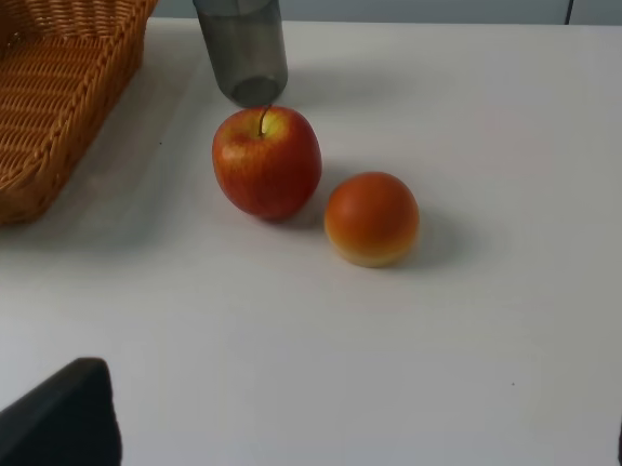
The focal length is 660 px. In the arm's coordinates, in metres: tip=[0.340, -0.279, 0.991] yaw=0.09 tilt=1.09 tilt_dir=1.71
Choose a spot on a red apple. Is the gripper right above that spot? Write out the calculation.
Red apple: pixel (265, 149)
Going straight down, the gripper lands: below the picture
Error right in the picture ≈ -0.066 m
Error up in the picture ≈ 0.267 m
Picture right, in the arm's axes = (cos(yaw), sin(yaw)) = (cos(0.09), sin(0.09)) = (0.996, 0.090)
Picture up, in the arm's axes = (-sin(yaw), cos(yaw)) = (-0.090, 0.996)
Move = error right × picture right + error up × picture up = -0.066 × (0.996, 0.090) + 0.267 × (-0.090, 0.996) = (-0.090, 0.260) m
Target = tip + move = (0.340, -0.279) + (-0.090, 0.260) = (0.250, -0.019) m
Distance to move = √((-0.090)² + 0.260²) = 0.275 m
Lined up (within 0.02 m)? 0.275 ≥ 0.02, so no
